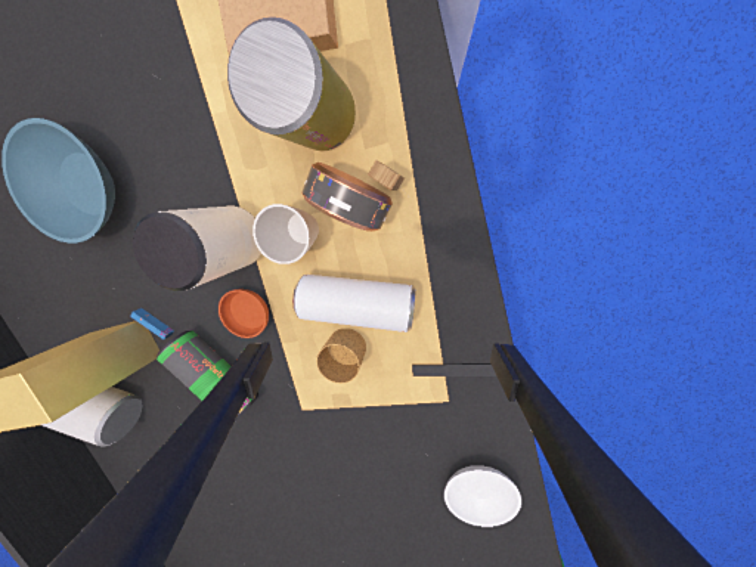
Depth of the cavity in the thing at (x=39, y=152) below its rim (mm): 35
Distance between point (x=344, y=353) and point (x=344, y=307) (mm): 96
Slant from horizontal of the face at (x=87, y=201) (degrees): 0
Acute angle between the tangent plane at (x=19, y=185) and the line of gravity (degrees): 30
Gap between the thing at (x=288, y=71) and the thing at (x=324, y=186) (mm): 16
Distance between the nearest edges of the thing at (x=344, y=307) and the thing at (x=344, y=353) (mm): 20
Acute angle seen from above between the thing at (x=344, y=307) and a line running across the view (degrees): 3
